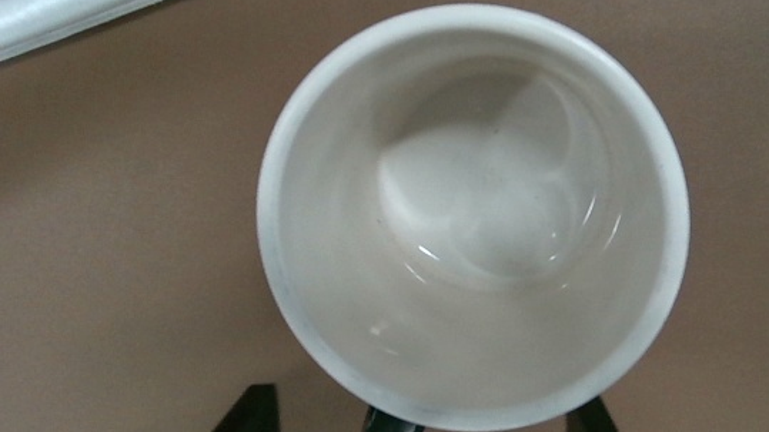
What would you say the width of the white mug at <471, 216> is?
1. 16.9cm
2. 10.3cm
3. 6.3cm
2. 10.3cm
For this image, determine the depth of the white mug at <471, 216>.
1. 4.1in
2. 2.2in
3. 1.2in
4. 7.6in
4. 7.6in
